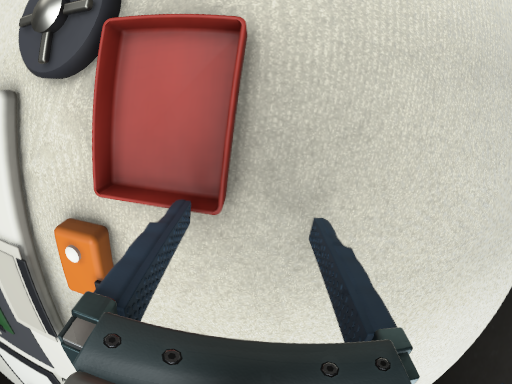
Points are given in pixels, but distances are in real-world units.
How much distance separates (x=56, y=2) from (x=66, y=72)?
0.06 meters

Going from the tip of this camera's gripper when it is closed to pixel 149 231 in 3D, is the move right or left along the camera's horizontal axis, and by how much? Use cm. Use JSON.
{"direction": "left", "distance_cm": 4.9}

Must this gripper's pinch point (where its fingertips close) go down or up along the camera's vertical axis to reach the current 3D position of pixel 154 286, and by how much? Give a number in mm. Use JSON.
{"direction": "down", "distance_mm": 21}

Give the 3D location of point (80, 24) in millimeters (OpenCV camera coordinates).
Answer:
(-131, -125, 129)

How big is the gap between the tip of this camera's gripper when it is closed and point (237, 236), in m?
0.04

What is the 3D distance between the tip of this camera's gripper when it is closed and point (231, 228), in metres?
0.04

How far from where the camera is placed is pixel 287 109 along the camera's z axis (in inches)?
6.84

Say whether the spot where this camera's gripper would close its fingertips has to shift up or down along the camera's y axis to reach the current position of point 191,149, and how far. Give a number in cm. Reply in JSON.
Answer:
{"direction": "up", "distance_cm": 5.0}

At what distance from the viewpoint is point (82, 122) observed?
0.570ft

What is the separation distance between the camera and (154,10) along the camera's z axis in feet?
0.48

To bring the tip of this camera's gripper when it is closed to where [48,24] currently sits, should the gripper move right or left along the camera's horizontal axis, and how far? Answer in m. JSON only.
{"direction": "left", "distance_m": 0.152}

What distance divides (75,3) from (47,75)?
63 mm

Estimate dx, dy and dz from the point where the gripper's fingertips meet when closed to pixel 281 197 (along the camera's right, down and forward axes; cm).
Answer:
(2.3, -1.5, 2.8)

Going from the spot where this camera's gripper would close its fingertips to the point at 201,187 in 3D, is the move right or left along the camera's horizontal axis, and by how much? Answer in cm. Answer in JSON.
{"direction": "left", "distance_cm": 3.8}

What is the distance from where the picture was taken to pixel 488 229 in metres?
0.21

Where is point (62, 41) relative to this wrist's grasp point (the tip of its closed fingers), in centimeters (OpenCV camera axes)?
(-14.6, -13.5, -3.5)

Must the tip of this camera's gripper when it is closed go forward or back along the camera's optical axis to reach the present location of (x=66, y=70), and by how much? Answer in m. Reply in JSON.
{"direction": "back", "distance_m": 0.023}

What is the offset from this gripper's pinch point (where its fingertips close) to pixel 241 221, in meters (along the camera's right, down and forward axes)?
(-0.009, 0.004, 0.035)

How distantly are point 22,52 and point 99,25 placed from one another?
0.09 meters

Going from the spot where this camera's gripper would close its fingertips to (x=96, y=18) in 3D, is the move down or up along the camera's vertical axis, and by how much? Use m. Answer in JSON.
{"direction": "up", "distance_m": 0.145}
